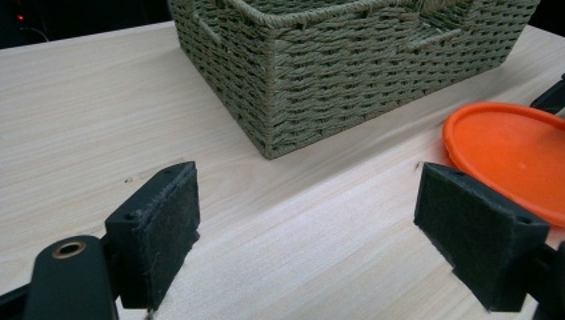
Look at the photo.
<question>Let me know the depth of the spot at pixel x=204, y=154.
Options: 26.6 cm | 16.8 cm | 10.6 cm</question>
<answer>26.6 cm</answer>
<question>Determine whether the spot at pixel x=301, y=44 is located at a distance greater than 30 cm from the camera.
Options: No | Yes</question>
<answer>No</answer>
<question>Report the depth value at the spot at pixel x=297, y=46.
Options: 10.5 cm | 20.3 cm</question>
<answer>20.3 cm</answer>
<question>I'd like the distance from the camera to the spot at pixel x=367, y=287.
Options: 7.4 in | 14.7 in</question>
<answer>7.4 in</answer>
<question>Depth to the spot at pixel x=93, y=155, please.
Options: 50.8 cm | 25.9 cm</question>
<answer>25.9 cm</answer>
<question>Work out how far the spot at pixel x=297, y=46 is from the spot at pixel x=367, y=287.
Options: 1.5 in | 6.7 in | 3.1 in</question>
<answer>6.7 in</answer>
